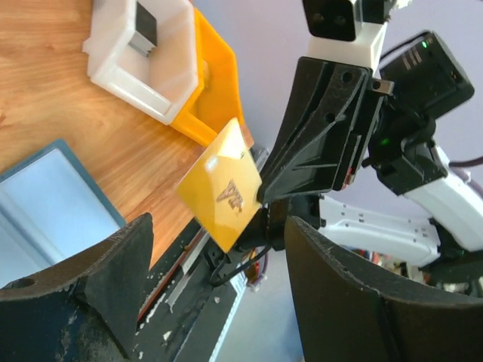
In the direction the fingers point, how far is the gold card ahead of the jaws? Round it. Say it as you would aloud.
Four centimetres
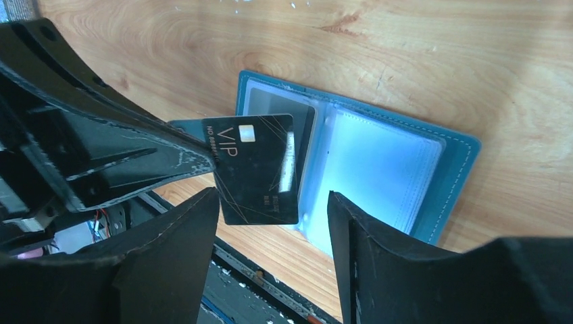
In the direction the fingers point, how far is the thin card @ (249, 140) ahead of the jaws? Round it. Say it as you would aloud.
Four centimetres
